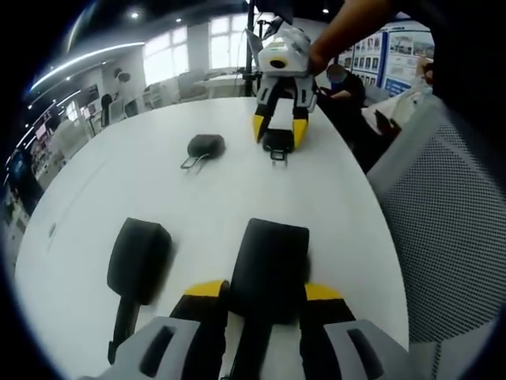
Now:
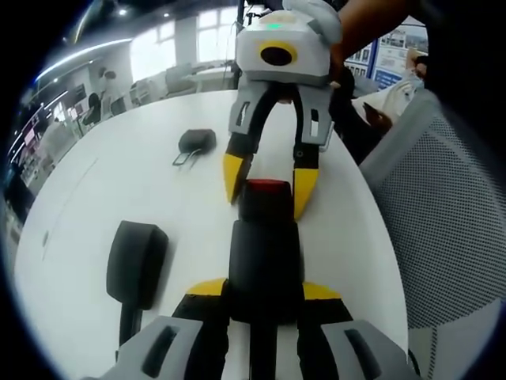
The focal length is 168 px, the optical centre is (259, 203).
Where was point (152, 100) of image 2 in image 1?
[165, 105]
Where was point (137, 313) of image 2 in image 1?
[135, 305]
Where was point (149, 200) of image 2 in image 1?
[155, 201]
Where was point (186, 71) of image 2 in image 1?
[198, 77]
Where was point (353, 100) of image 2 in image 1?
[363, 110]
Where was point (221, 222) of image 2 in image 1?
[225, 224]
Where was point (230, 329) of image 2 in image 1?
[229, 330]
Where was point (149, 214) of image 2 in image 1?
[154, 214]
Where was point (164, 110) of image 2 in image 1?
[176, 114]
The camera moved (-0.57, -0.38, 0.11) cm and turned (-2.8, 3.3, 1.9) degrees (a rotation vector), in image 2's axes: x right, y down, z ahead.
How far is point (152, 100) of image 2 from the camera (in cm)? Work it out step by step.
Same point in image 1: (165, 105)
Lens distortion: too large to triangulate
Depth by eye ~ 281.3 cm
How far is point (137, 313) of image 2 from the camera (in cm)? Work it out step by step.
Same point in image 1: (135, 305)
Lens distortion: too large to triangulate
Depth by eye ~ 9.4 cm
